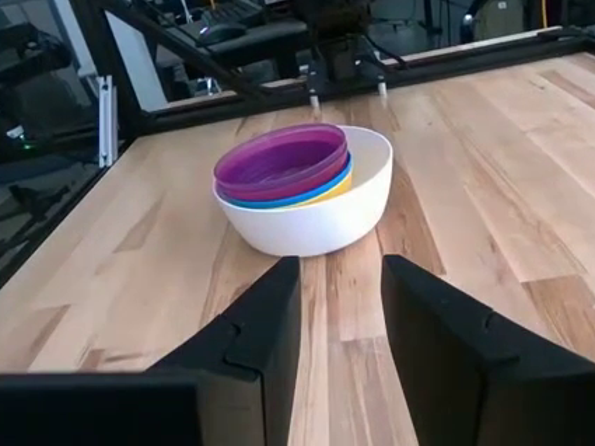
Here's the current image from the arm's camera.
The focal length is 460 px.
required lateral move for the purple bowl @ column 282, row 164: Left.
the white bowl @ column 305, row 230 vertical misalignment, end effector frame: Down 9.1 cm.
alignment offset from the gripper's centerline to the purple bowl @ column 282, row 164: Left 2.9 cm, down 7.3 cm.
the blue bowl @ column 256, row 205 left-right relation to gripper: Left.
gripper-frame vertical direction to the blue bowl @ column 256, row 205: Down.
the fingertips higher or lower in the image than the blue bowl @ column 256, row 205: Lower.
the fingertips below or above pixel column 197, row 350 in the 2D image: Above.
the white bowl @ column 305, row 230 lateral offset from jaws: Left 0.7 cm.
